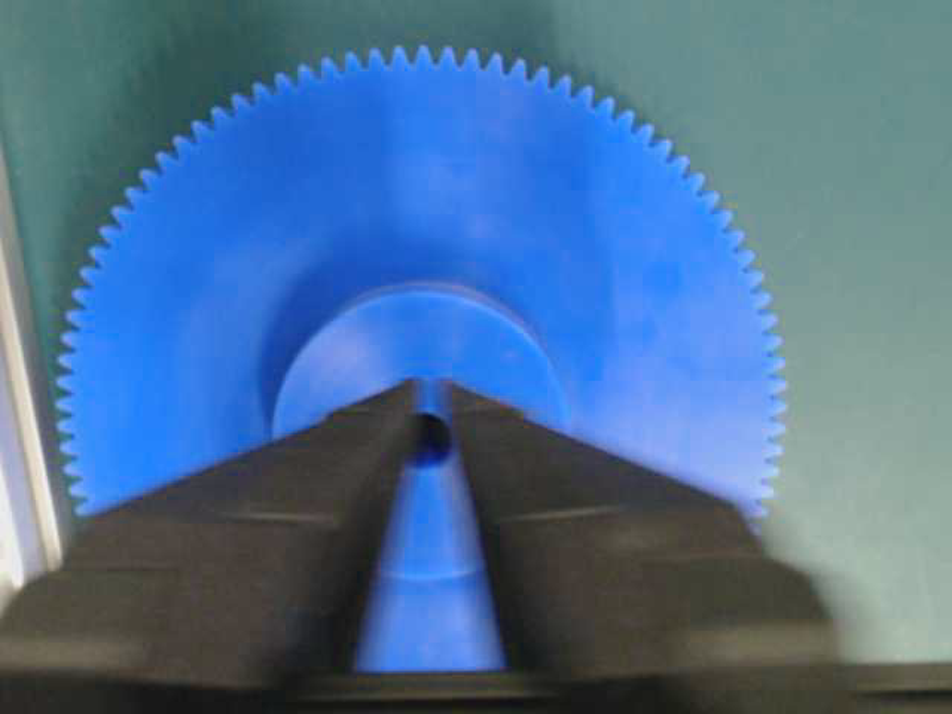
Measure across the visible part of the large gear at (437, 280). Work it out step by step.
Actual size ≈ 13.8 cm
Opposite edges: (84, 279), (759, 282)
Apparent size = sqrt((759 - 84)^2 + (282 - 279)^2) = 675 px
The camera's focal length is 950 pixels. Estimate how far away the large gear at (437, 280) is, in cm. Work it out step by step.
Depth = focal length * actual size / apparent size = 950 * 13.8 / 675 = 19.4 cm
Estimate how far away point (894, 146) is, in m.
0.203
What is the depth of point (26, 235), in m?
0.202
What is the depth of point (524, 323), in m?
0.193
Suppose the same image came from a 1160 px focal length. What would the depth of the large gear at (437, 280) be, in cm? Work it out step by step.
Depth = focal length * actual size / apparent size = 1160 * 13.8 / 675 = 23.7 cm
